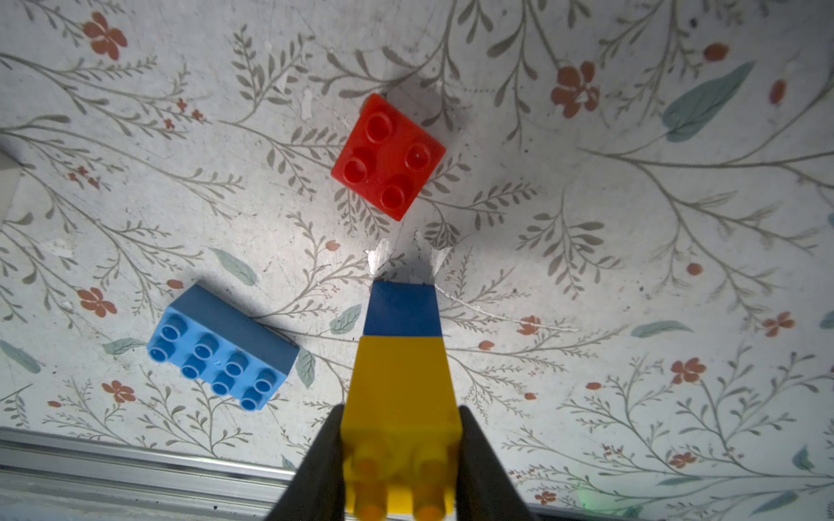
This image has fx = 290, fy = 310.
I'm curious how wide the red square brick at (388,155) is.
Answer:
~1.2 inches.
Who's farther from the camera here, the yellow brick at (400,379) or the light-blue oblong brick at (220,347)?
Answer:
The light-blue oblong brick.
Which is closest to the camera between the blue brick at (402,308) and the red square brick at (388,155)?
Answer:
The red square brick.
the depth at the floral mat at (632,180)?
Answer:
~5.0 inches.
